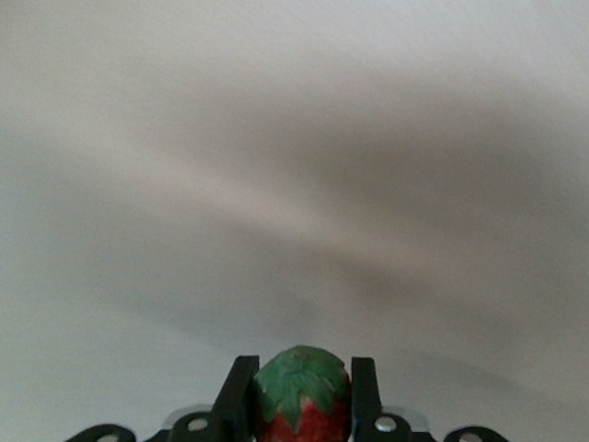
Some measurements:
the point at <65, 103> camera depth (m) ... 0.17
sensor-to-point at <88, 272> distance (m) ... 0.20
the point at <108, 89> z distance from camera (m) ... 0.17
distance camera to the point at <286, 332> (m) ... 0.19
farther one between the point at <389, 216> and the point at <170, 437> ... point at <389, 216>
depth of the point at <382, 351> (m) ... 0.18
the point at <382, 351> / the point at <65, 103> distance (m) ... 0.14
